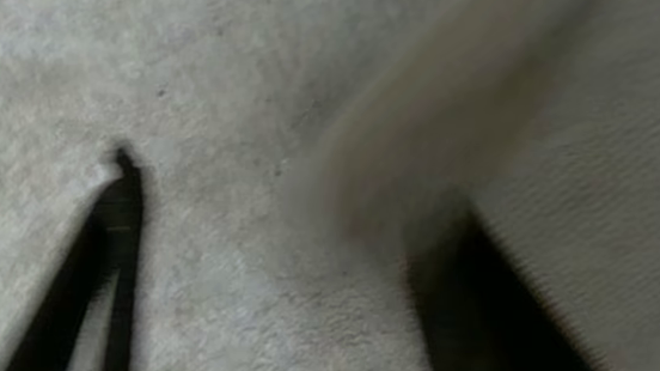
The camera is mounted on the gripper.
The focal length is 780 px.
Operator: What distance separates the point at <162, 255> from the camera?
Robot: It's roughly 30.4cm from the lens.
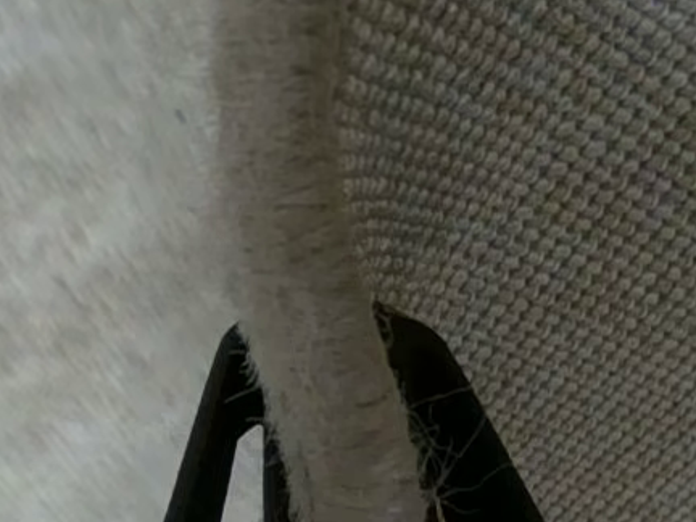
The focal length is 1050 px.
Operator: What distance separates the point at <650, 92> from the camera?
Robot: It's roughly 15.8cm from the lens.
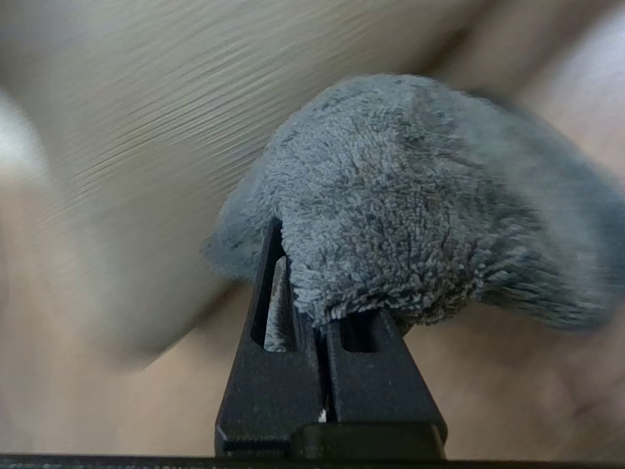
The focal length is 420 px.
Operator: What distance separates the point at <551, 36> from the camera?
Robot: It's roughly 18.1cm from the lens.
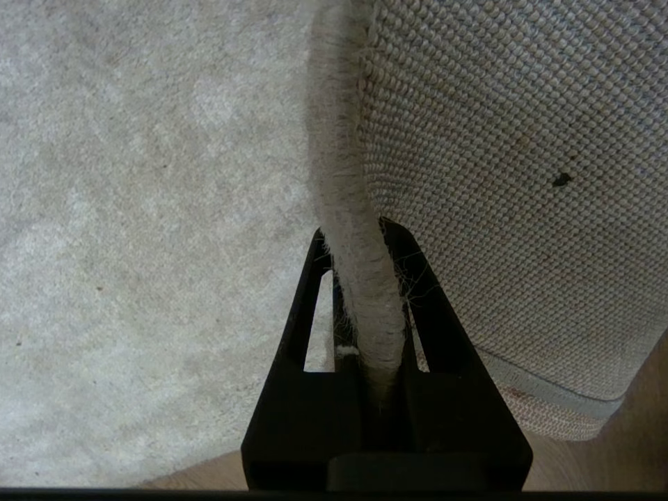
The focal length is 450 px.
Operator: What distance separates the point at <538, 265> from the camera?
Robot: It's roughly 23.2cm from the lens.
